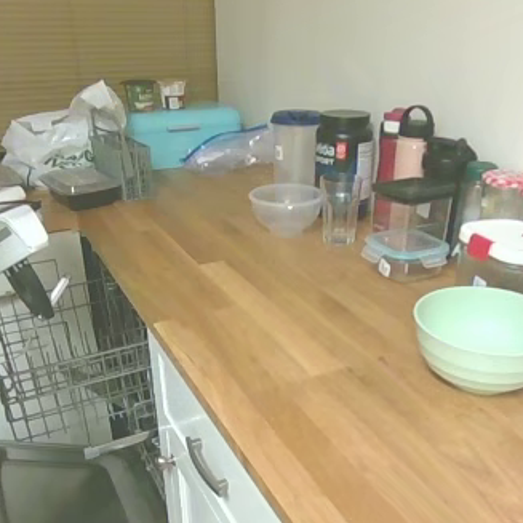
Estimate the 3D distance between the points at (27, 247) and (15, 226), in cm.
3.5
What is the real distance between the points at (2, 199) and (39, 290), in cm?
16.2
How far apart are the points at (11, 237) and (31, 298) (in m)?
0.11
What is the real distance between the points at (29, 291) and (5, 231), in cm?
10.7
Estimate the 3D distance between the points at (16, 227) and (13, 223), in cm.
0.8
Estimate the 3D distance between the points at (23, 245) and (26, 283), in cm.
8.4
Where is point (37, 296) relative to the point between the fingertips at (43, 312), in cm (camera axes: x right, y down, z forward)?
-0.4, -2.6, -1.9
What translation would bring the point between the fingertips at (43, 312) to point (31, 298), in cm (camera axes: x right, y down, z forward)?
-1.4, -2.3, -2.0
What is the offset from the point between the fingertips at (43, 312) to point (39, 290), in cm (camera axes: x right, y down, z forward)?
-0.2, -3.7, -1.6
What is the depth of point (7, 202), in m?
0.95
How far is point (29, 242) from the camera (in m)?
0.95
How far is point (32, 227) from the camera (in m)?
0.96
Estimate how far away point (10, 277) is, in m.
1.04
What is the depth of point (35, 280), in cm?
103.3
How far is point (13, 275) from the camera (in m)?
1.03
